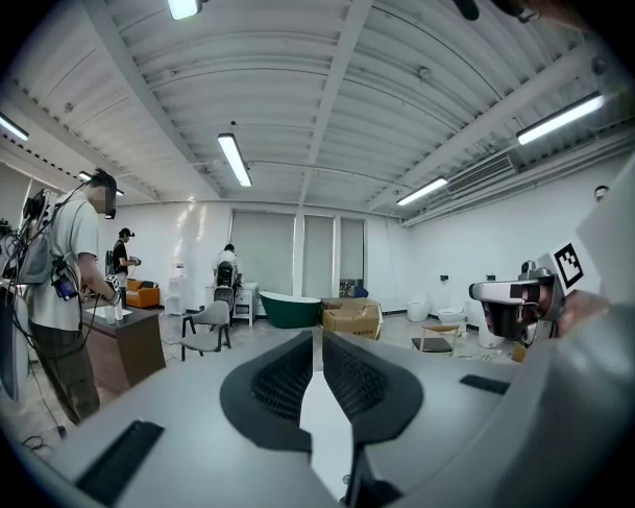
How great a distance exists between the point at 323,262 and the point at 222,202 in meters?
2.852

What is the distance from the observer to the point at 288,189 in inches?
127.29

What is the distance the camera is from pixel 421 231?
3.847 metres

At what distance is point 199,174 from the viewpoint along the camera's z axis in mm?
2076

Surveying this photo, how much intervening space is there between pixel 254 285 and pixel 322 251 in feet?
5.723

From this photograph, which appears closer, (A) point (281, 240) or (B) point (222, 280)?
(B) point (222, 280)

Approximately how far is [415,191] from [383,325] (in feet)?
8.903

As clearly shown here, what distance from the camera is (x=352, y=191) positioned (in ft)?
10.563

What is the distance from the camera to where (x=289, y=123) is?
1550 mm

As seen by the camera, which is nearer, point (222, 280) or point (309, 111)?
point (309, 111)

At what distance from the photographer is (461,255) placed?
2703mm

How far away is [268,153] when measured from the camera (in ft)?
6.851

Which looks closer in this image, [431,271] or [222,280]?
[222,280]

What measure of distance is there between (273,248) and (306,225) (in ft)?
3.150

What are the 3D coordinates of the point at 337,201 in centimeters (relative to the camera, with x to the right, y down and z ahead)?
(47.4, -124.4, 365.1)

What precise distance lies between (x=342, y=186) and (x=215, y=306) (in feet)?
9.721

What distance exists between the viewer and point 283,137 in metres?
1.775

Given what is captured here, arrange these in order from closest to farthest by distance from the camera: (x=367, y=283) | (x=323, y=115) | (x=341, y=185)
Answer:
(x=323, y=115)
(x=341, y=185)
(x=367, y=283)

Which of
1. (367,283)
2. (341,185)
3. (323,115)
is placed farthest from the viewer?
(367,283)

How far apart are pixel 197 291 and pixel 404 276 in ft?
16.977

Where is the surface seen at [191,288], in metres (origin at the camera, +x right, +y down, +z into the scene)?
(-2.844, 0.783, 2.969)

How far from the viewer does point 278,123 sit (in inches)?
60.61

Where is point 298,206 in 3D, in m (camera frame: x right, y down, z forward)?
(-0.454, -1.168, 3.732)
